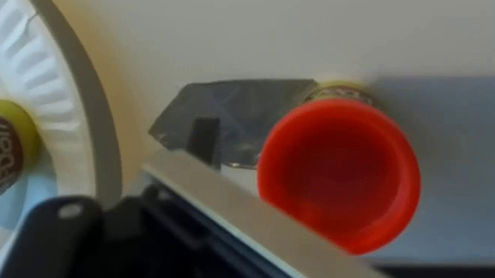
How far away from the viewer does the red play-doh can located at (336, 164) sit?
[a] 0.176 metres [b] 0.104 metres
[a]
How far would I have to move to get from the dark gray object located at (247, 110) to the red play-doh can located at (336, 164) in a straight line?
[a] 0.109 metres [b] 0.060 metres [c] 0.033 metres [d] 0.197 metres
[b]
